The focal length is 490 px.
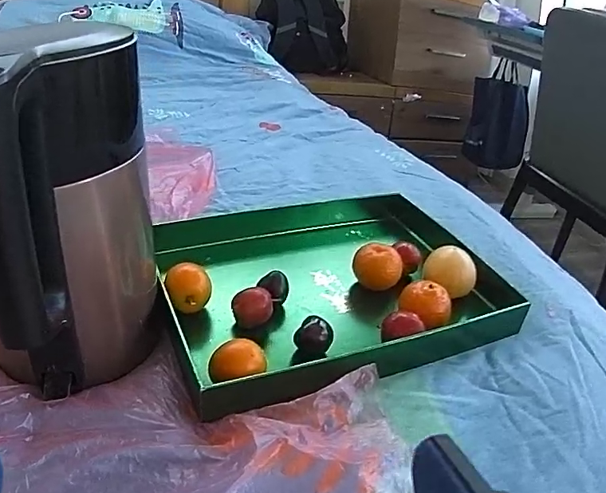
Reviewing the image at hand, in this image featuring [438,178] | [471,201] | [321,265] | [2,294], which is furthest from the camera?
[438,178]

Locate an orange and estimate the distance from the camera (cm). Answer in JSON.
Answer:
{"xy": [236, 360], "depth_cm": 30.9}

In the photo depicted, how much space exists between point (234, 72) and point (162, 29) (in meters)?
0.26

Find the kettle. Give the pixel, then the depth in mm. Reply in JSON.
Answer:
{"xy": [53, 217], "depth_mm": 246}

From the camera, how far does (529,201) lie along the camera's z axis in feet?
6.33

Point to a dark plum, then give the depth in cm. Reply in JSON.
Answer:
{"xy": [312, 334], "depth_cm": 35.4}

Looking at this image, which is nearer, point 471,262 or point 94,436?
point 94,436

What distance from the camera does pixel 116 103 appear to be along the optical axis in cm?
25.3

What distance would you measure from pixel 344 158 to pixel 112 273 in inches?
20.01

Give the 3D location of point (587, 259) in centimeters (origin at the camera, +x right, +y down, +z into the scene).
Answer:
(113.0, 2.1, 170.3)

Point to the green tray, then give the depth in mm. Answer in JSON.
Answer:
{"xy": [483, 325], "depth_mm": 381}

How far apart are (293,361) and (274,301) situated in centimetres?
6.0

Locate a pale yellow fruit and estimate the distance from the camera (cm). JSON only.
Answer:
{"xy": [450, 270], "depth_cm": 43.0}

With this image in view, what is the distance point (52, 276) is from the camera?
257 millimetres

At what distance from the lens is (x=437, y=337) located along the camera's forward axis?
0.36 meters

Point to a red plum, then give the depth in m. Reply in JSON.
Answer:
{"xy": [250, 306], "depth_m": 0.373}

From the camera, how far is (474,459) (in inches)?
11.45

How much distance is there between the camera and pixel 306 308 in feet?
1.34

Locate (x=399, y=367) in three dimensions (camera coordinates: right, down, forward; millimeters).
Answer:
(73, 87, 351)

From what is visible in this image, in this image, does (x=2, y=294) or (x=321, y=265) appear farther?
(x=321, y=265)

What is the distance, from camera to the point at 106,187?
26.7 centimetres

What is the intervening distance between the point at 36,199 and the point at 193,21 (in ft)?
4.27

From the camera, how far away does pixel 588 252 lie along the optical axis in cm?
175.4
